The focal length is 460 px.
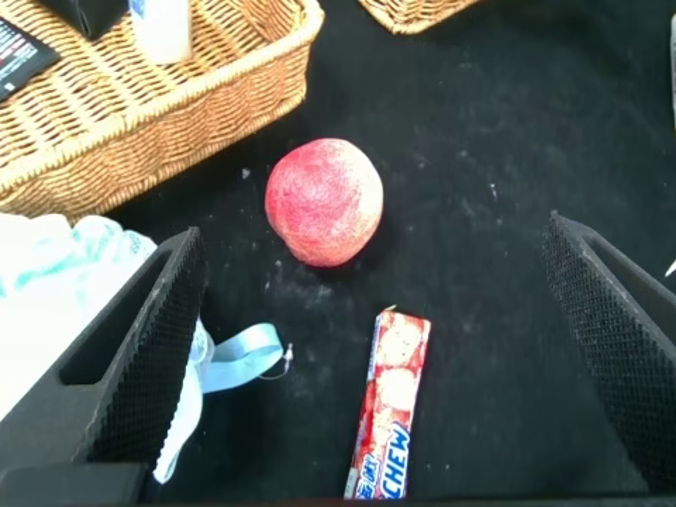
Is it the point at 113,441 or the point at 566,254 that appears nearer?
the point at 113,441

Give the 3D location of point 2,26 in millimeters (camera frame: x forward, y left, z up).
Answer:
(276, 207, 140)

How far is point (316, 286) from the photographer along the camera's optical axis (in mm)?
281

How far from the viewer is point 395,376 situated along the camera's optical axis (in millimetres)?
250

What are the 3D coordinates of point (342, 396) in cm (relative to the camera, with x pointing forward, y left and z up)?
(26.0, -0.3, -8.2)

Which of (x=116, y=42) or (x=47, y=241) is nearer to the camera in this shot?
(x=47, y=241)

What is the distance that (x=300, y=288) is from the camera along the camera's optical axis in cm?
27.9

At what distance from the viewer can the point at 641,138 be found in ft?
1.256

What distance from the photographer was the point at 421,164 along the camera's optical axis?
330 mm

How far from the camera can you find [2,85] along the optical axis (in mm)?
271

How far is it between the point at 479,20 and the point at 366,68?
0.129 m

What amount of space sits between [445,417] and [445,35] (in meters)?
0.307

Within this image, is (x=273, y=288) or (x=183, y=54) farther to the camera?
(x=183, y=54)

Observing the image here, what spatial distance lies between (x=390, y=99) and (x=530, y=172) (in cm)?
12.0

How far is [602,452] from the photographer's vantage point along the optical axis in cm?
27.6

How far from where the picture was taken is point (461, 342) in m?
0.285

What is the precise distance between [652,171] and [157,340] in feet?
1.371

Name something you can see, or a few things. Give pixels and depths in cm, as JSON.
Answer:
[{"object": "Hi-Chew candy bar", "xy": [392, 409], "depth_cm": 24.3}]
